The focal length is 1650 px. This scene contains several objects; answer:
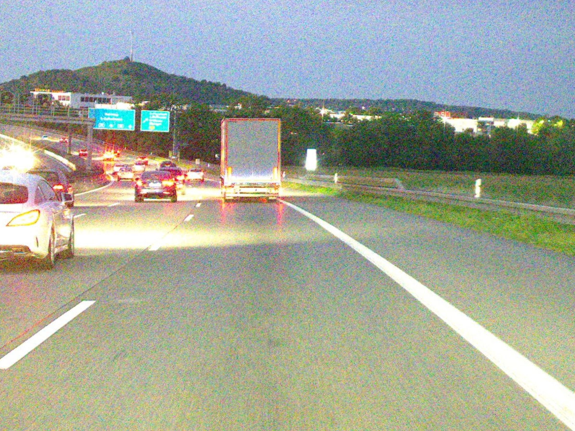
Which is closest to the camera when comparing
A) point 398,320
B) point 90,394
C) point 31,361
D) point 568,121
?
point 90,394

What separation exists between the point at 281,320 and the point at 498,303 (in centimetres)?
330

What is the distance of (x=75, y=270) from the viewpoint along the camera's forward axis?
24354 mm

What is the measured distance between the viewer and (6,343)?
47.2 ft

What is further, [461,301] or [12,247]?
[12,247]

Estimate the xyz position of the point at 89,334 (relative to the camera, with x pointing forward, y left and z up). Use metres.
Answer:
(15.13, 1.80, -1.08)

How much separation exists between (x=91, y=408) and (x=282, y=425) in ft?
4.52

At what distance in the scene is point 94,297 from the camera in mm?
19222

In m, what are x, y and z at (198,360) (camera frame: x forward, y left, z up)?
(13.14, 0.71, -1.15)

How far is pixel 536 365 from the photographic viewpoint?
12880 millimetres

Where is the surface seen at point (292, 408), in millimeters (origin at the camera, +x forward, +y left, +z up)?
(10633, -32, -1228)

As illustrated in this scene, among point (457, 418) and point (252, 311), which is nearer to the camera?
point (457, 418)

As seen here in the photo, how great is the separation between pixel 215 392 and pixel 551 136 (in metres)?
21.5

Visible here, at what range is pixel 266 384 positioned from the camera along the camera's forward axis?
463 inches

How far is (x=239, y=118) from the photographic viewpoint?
239 feet

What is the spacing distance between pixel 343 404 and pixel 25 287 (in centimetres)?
1080

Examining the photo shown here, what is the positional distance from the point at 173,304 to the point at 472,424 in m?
8.93

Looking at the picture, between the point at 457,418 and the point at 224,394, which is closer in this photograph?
the point at 457,418

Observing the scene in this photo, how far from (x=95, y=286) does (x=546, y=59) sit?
13.5 metres

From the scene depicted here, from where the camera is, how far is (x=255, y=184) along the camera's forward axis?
7342cm

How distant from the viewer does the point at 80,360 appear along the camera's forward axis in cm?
1307

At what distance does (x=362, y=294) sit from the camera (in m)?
20.2

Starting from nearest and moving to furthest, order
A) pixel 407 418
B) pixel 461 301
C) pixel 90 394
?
1. pixel 407 418
2. pixel 90 394
3. pixel 461 301
